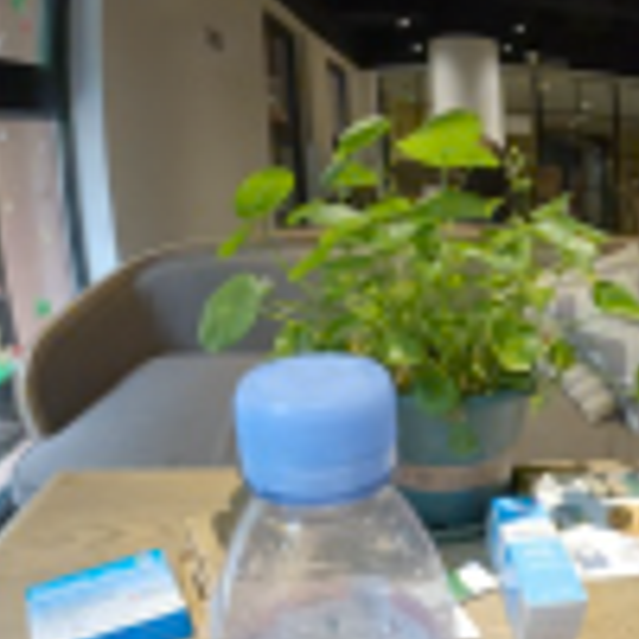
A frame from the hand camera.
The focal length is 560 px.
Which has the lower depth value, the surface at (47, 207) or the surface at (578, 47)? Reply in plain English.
the surface at (47, 207)

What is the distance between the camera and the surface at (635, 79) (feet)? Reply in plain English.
Maybe 16.1 ft.

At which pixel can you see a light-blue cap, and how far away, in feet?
(316, 418), 0.3 ft

